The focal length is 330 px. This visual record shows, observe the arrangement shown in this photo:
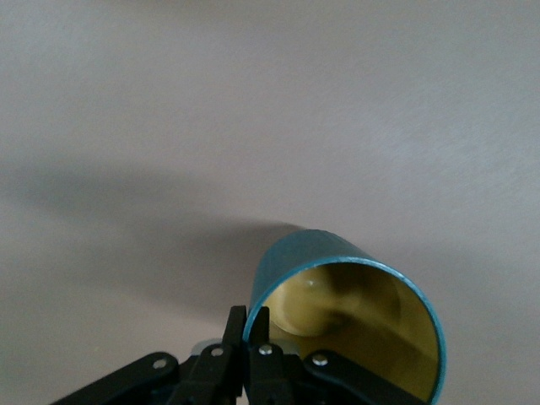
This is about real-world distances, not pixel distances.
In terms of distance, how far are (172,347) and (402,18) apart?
314 millimetres

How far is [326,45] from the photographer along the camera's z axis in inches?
9.41

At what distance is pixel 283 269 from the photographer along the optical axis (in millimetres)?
133

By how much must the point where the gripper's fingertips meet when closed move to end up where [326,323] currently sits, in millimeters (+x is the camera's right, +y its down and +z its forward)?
(48, 21, 55)

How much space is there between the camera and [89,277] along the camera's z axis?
0.270m

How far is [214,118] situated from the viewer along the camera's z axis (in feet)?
0.818

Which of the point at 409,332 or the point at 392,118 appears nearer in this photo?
the point at 409,332

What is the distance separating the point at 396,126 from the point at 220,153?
135 millimetres

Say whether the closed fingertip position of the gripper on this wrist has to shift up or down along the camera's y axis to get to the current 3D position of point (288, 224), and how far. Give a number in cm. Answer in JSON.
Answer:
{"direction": "up", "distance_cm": 4.3}

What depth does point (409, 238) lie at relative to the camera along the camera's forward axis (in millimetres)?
256

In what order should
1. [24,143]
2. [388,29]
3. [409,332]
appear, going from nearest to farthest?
[409,332] < [388,29] < [24,143]

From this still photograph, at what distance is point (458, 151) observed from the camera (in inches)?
9.70

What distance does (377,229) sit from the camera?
256 millimetres

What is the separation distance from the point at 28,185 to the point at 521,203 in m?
0.391

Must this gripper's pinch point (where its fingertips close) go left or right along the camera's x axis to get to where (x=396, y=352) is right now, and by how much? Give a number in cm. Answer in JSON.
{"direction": "right", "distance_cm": 7.4}

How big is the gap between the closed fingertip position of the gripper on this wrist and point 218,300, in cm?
11.0

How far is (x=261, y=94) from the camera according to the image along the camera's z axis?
0.245m

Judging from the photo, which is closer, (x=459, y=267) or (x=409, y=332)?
(x=409, y=332)

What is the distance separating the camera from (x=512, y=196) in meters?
0.249

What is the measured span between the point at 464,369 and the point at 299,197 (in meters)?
0.200

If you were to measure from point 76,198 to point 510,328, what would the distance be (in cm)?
36.7

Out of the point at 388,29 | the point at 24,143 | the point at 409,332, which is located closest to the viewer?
the point at 409,332

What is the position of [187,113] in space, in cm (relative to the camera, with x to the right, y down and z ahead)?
(-6.5, -6.9, 25.0)

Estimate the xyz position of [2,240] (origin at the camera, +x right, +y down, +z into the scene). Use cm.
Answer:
(-22.3, 3.0, 26.8)

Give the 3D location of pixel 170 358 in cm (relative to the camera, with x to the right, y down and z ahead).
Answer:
(-3.5, 5.3, 11.2)

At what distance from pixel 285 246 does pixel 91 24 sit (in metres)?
0.220
